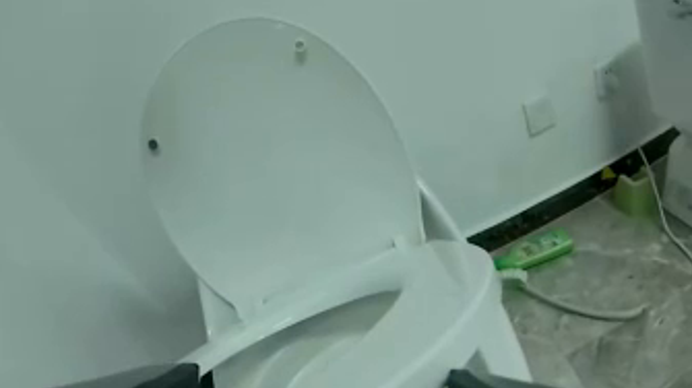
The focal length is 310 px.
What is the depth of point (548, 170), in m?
0.782
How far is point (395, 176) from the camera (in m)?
0.404
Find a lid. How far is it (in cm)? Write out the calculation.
Location: (279, 174)
Edges: (217, 25), (319, 274)
Apparent size = sqrt((319 - 217)**2 + (274 - 25)**2) = 269 px
True size ~ 37.9 cm
Depth = focal length * true size / apparent size = 310 * 37.9 / 269 = 43.7 cm
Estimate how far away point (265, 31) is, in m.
0.359
